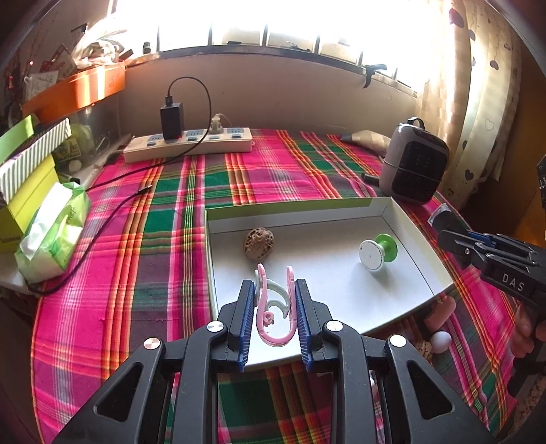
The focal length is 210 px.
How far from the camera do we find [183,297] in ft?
0.549

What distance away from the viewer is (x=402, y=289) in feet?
0.639

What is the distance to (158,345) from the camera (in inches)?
2.43

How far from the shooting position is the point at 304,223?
9.69 inches

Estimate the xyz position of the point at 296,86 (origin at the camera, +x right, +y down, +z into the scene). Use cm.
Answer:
(6.3, -38.8, 46.1)

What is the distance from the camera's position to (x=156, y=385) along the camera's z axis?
0.153 ft

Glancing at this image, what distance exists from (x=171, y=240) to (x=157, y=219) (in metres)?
0.043

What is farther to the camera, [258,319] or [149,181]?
[149,181]

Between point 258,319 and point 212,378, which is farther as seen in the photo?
point 258,319

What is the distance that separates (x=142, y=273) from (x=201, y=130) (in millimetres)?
320

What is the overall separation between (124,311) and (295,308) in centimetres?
15.5

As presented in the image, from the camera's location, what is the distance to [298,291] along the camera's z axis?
0.345ft

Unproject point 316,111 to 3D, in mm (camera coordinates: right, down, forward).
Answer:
(124, -344, 517)

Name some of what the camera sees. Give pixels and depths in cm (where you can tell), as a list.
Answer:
- brown walnut (258, 240): 18.6 cm
- green tissue pack (51, 232)
- open green-edged box (290, 207): 22.4 cm
- charger (172, 121): 31.4 cm

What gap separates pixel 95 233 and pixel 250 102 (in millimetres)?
473

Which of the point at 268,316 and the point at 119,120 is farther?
the point at 119,120

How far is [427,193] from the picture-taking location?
0.291 metres

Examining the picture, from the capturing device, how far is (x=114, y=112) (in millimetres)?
356
